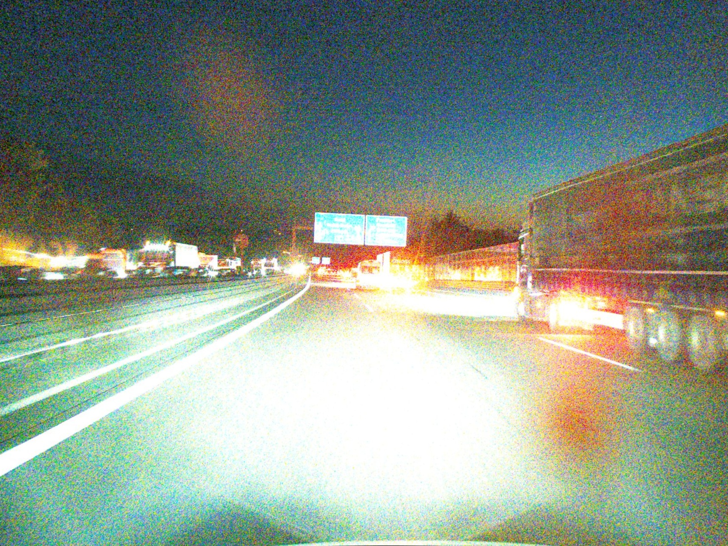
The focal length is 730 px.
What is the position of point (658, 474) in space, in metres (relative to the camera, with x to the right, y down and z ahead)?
(2.28, 1.49, 5.64)

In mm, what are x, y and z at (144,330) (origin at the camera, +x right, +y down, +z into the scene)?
(-4733, 1173, 15998)

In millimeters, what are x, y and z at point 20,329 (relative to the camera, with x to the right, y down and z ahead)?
(-4237, 658, 9197)

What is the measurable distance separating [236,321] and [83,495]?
17338 millimetres

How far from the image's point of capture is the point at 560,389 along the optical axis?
9851 millimetres

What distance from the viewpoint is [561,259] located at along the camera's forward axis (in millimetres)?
19790

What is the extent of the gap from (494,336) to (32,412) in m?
12.2

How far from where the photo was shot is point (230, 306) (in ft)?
91.7

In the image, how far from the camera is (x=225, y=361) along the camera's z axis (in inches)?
497

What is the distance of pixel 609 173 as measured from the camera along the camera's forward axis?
53.5 ft

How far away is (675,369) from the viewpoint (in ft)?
40.0

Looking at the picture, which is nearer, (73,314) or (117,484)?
(117,484)

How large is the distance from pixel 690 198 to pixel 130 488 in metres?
10.7

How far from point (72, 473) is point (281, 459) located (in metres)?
1.60

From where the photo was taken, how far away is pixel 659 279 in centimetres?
1372

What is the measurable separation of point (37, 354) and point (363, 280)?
5275 centimetres

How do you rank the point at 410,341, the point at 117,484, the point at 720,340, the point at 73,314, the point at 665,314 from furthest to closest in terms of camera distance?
the point at 410,341 > the point at 665,314 > the point at 720,340 > the point at 73,314 > the point at 117,484

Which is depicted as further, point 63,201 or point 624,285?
point 63,201

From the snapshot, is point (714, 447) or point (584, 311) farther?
point (584, 311)

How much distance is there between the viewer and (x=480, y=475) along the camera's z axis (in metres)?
5.63

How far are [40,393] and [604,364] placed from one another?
8.94m

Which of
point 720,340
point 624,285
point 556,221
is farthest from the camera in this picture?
point 556,221

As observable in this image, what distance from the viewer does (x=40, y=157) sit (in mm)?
68071
